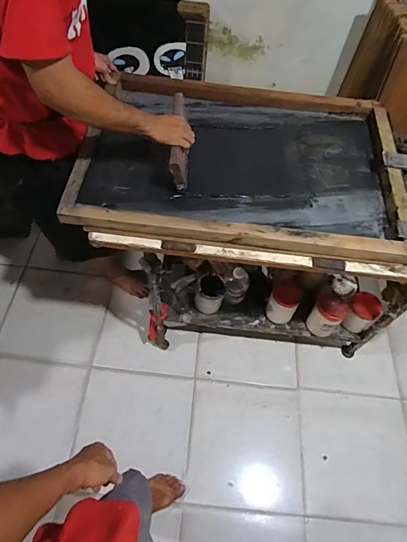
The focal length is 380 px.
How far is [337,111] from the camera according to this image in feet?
3.883

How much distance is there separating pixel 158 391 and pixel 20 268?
2.771 ft

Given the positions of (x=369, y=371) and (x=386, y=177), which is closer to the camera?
(x=386, y=177)

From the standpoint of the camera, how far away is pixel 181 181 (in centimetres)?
94.0

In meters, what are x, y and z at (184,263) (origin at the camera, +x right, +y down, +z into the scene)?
(-0.074, -0.034, 1.495)

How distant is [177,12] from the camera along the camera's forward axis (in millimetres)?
1820

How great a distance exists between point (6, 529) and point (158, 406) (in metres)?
1.032

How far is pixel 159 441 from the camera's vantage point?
1.399m

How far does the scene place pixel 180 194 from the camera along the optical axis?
3.211 feet

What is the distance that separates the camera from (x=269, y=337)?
1464 millimetres

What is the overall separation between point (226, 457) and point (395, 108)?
1.610 m

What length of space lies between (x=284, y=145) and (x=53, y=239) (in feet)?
3.687

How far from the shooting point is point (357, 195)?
3.347 ft

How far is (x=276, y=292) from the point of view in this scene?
1.471 m

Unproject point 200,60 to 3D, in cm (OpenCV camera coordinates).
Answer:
(-1.6, -119.7, 205.7)

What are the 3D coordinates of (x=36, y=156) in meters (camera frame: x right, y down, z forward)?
(-0.439, -0.301, 0.965)

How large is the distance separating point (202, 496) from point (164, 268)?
79.7 centimetres

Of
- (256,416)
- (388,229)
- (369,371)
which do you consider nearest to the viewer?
(388,229)

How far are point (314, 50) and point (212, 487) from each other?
2149 mm

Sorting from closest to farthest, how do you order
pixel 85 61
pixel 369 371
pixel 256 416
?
1. pixel 85 61
2. pixel 256 416
3. pixel 369 371

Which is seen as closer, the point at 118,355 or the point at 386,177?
the point at 386,177

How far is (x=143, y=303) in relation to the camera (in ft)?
5.437
